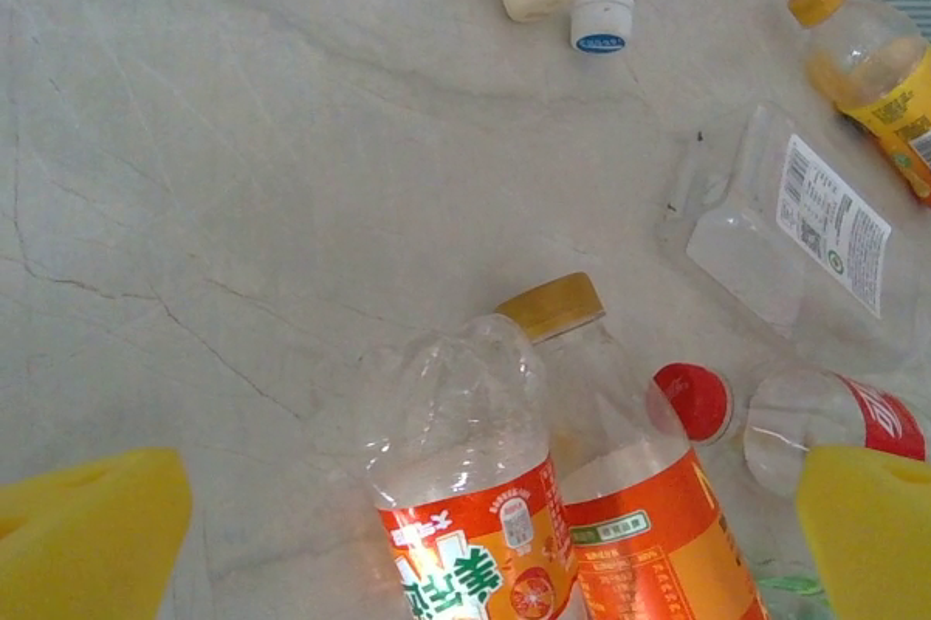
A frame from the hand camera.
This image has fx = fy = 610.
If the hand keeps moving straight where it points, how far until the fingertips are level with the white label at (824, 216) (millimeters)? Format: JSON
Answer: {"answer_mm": 209}
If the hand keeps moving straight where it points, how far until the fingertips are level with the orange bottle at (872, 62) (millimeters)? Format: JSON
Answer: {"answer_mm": 337}
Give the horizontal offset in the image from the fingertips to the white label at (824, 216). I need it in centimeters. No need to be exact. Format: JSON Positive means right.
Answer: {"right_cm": 17}
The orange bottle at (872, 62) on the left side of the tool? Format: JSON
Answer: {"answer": false}
